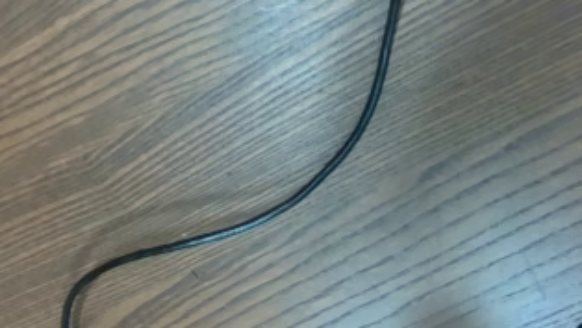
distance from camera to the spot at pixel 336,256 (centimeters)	34.5
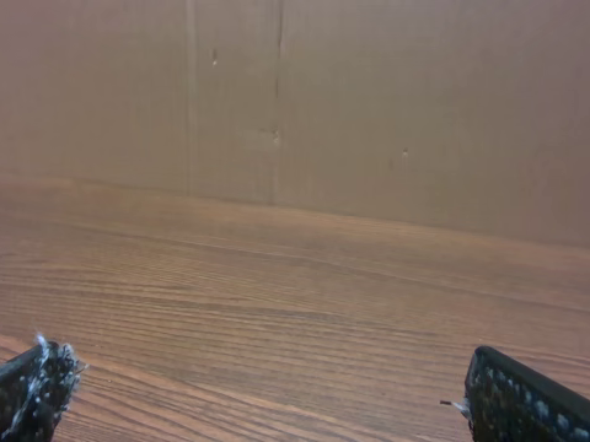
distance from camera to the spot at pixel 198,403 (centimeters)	30.3
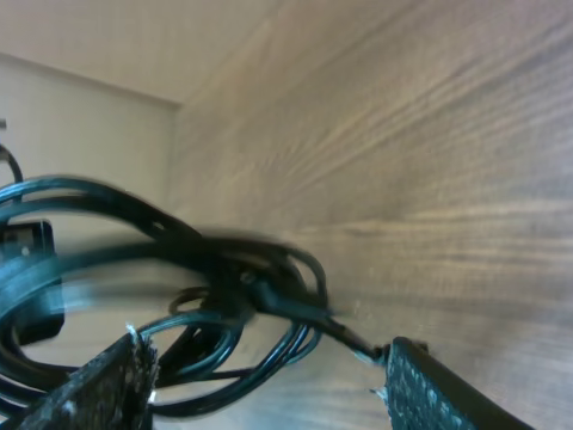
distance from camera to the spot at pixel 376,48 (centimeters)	41.9
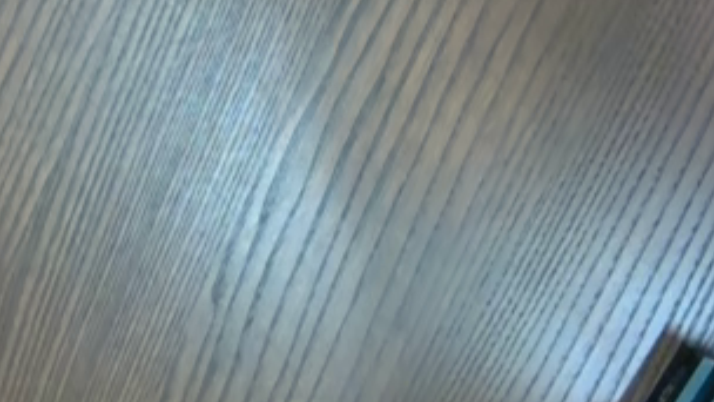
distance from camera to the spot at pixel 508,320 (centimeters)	36.4
